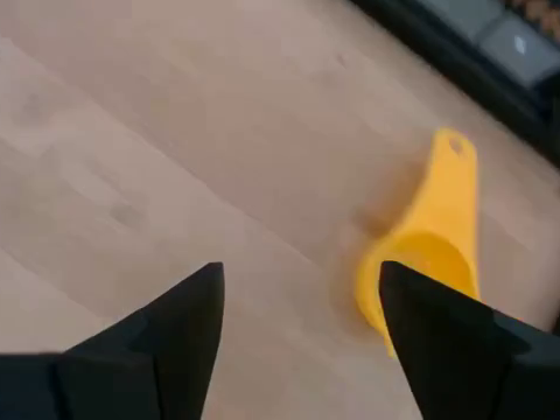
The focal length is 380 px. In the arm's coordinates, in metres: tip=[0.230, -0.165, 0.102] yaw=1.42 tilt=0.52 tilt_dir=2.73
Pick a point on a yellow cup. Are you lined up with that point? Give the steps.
Yellow cup: pixel (421, 257)
Going straight down, the gripper lands at: (256, 272)
Error right in the image ≈ 0.087 m
Error up in the image ≈ 0.008 m
Image right, in the arm's axes = (cos(yaw), sin(yaw)) = (cos(1.42), sin(1.42)) = (0.150, 0.989)
Image up, in the arm's axes = (-sin(yaw), cos(yaw)) = (-0.989, 0.150)
Move = error right · image right + error up · image up = 0.087 · (0.150, 0.989) + 0.008 · (-0.989, 0.150) = (0.005, 0.087) m
Target = tip + move = (0.230, -0.165) + (0.005, 0.087) = (0.235, -0.078) m
Length of the move = √(0.005² + 0.087²) = 0.087 m
Lined up (within 0.02 m)? 0.087 ≥ 0.02, so no
